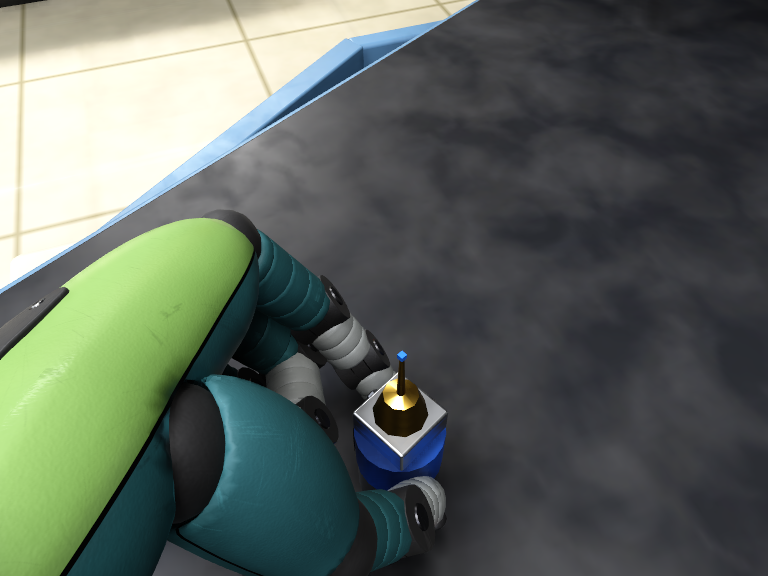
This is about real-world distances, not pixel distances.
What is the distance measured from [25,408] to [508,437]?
6.90 inches

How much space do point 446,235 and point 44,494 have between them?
0.233 m

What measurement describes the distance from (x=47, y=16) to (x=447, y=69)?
9.016ft

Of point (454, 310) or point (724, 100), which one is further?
point (724, 100)

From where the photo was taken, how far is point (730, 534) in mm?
200

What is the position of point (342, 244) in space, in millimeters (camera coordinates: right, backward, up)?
(-19, -286, 20)

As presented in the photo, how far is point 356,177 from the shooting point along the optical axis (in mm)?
316

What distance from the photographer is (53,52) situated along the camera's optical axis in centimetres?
233.2

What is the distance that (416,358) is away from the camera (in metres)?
0.245

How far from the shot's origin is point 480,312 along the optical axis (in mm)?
259

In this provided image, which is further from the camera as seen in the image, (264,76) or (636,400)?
(264,76)

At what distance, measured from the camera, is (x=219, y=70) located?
2240 mm

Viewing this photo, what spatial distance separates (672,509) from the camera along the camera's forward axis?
20.5cm

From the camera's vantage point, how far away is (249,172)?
1.048 ft

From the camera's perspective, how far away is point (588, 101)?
0.358 m

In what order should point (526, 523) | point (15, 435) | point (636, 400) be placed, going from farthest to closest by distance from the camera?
1. point (636, 400)
2. point (526, 523)
3. point (15, 435)

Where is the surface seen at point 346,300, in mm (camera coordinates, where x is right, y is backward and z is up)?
(-16, -264, -5)

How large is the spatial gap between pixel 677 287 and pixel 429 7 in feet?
8.365

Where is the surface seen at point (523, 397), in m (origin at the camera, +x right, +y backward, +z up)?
(0.053, -0.233, -0.042)

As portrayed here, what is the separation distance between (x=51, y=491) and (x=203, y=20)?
274.3 cm

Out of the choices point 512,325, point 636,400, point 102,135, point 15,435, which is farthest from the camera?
point 102,135

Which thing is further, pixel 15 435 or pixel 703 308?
pixel 703 308

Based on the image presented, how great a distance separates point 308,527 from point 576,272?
20.0 cm
